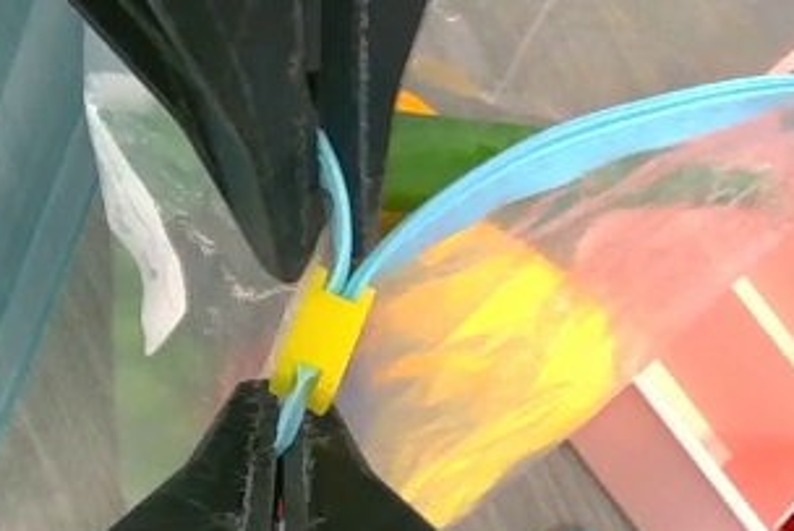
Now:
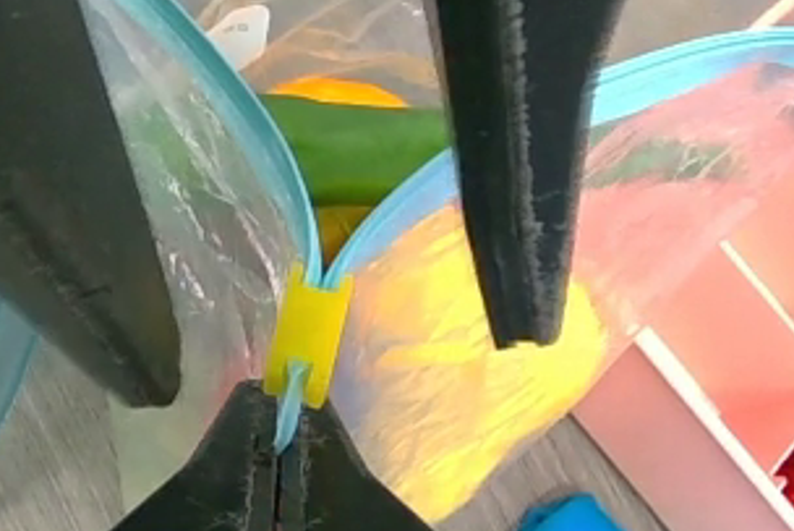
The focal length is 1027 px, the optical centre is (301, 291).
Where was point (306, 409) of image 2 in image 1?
moved
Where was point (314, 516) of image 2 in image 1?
on the gripper
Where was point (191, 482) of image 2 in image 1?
on the gripper
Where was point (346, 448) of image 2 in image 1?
on the gripper
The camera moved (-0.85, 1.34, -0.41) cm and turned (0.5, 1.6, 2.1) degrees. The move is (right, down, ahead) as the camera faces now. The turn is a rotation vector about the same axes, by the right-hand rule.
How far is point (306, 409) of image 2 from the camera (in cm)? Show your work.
Same point in image 1: it moved, so can't triangulate
Depth by eye ≈ 13.0 cm
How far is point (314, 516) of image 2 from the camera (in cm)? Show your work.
Same point in image 1: it moves with the camera, so can't triangulate
Depth by eye ≈ 9.5 cm
